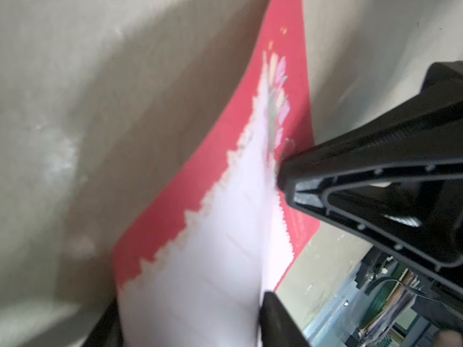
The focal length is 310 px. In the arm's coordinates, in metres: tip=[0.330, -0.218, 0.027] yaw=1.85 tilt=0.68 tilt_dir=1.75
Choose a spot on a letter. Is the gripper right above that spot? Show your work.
Letter: pixel (202, 257)
Spot straight below the gripper: (193, 310)
Gap right in the image ≈ 0.000 m
Gap up in the image ≈ 0.027 m
Image right, in the arm's axes = (cos(yaw), sin(yaw)) = (cos(1.85), sin(1.85)) = (-0.276, 0.961)
Image up, in the arm's axes = (-sin(yaw), cos(yaw)) = (-0.961, -0.276)
Move = gap right · image right + gap up · image up = 0.000 · (-0.276, 0.961) + 0.027 · (-0.961, -0.276) = (-0.026, -0.007) m
New position = tip + move = (0.330, -0.218) + (-0.026, -0.007) = (0.304, -0.225) m
Length of the move = √((-0.026)² + (-0.007)²) = 0.027 m
Lined up (within 0.02 m)? 0.027 ≥ 0.02, so no
